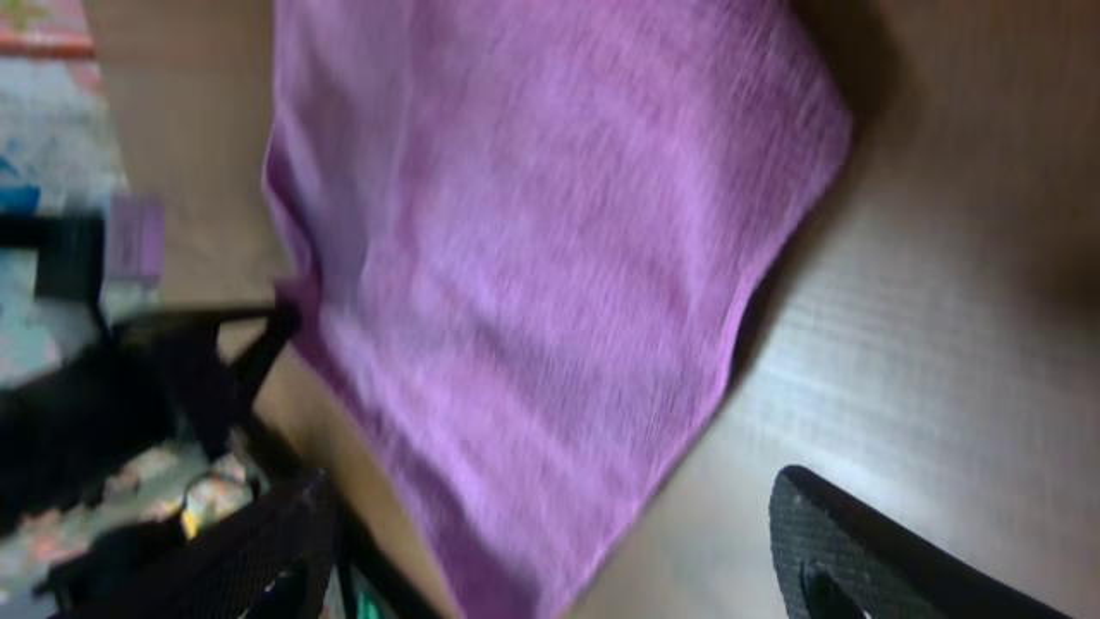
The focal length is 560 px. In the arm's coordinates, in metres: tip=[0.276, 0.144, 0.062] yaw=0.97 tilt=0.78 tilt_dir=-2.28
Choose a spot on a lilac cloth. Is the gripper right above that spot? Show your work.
Lilac cloth: at (556, 162)
Spot straight below the gripper: (752, 369)
Gap right in the image ≈ -0.072 m
Gap up in the image ≈ 0.047 m
Image right, in the arm's axes = (cos(yaw), sin(yaw)) = (cos(0.97), sin(0.97)) = (0.565, 0.825)
Image up, in the arm's axes = (-sin(yaw), cos(yaw)) = (-0.825, 0.565)
Move = gap right * image right + gap up * image up = -0.072 * (0.565, 0.825) + 0.047 * (-0.825, 0.565) = (-0.079, -0.033) m
Target = tip + move = (0.276, 0.144) + (-0.079, -0.033) = (0.197, 0.111) m
Length of the move = sqrt((-0.079)^2 + (-0.033)^2) = 0.086 m
Lined up (within 0.02 m)? 0.086 >= 0.02, so no
